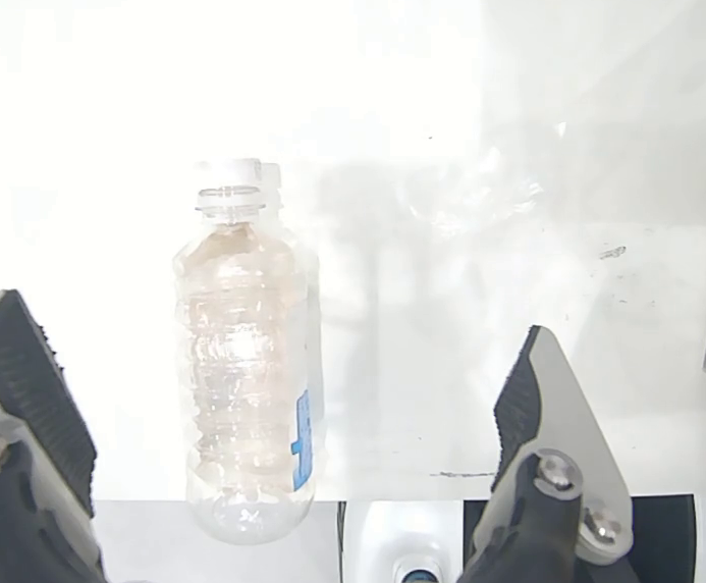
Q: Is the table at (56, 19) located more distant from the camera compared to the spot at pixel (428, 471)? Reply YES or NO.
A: NO.
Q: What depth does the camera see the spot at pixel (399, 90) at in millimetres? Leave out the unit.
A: 242
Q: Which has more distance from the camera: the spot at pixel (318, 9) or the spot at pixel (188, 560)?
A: spot at pixel (188, 560)
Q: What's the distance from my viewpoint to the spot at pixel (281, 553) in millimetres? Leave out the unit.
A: 1011
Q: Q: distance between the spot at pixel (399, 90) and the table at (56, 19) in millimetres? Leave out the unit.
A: 172
